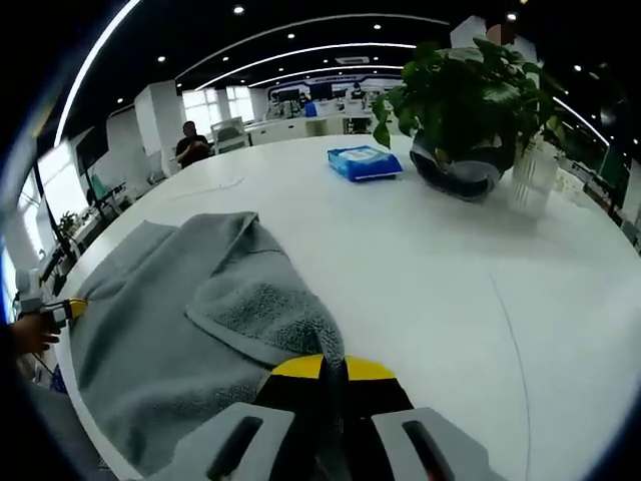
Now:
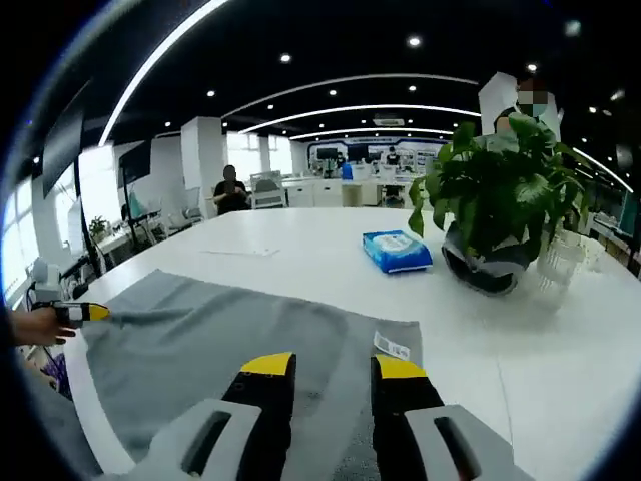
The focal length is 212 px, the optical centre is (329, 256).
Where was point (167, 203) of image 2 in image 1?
[130, 175]
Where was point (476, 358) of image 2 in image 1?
[459, 254]
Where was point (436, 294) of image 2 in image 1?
[408, 198]
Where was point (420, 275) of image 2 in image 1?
[389, 182]
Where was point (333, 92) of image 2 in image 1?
[291, 36]
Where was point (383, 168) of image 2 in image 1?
[348, 103]
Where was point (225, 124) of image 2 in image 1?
[180, 85]
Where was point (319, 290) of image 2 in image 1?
[287, 204]
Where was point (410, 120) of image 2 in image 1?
[375, 58]
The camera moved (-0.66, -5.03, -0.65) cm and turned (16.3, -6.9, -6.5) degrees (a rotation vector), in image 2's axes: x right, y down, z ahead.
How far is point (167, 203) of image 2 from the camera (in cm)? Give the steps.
Same point in image 1: (130, 175)
Lens distortion: too large to triangulate
Estimated depth ≈ 335.5 cm
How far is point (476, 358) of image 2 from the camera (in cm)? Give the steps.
Same point in image 1: (459, 254)
Lens distortion: too large to triangulate
Estimated depth ≈ 18.5 cm
